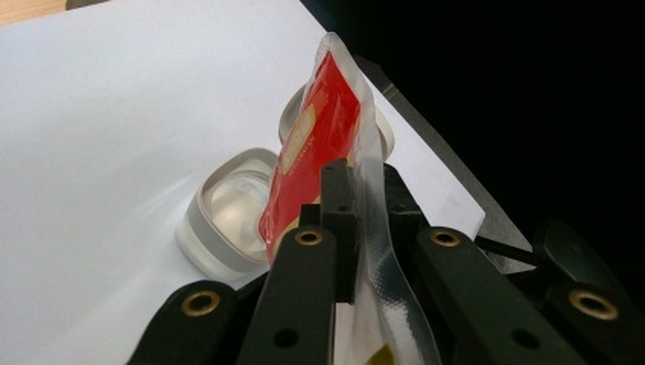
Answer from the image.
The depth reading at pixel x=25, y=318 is 22 cm.
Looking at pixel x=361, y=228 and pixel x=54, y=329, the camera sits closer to pixel x=361, y=228.
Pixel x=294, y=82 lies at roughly 42 cm from the camera.
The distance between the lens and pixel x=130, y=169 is 29 cm.
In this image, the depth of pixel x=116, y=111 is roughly 30 cm.
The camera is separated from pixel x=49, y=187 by 25 cm.
